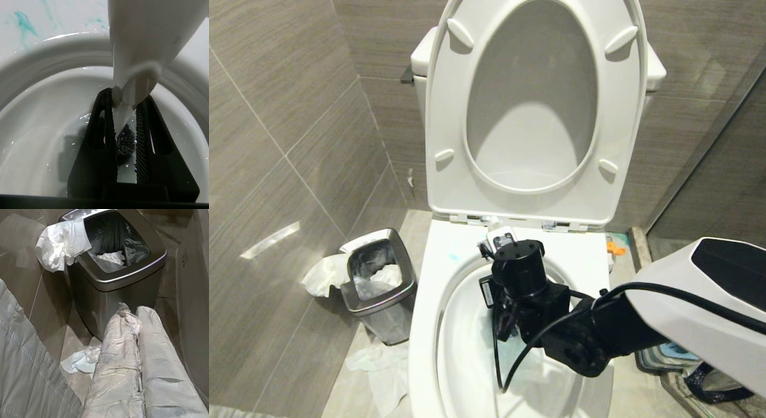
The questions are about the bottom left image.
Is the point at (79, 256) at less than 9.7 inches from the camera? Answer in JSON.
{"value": false}
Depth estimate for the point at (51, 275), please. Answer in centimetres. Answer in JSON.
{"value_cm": 67.3}
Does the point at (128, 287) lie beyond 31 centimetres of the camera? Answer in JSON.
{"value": true}
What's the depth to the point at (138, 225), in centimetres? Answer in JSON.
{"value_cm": 64.4}
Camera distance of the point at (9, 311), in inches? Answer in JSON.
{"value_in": 8.9}
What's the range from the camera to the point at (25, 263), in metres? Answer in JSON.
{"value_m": 0.504}
